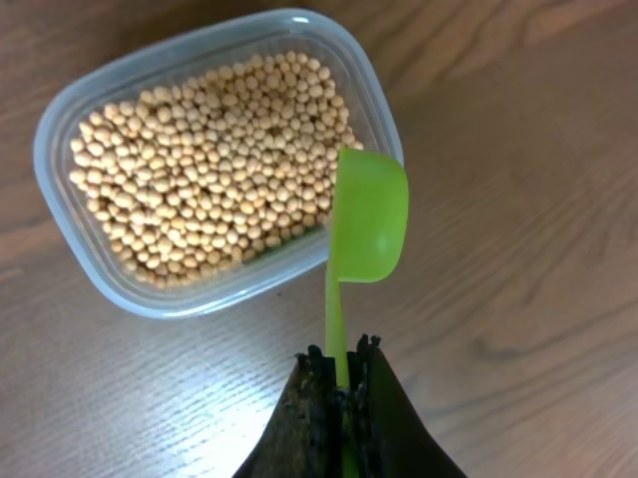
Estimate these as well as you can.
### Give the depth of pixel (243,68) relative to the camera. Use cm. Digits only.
22.1

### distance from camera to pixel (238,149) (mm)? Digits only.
222

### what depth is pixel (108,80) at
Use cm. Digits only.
18.7

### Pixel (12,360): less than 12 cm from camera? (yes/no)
No

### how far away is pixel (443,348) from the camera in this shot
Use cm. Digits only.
31.7

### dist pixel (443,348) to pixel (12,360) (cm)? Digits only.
27.8

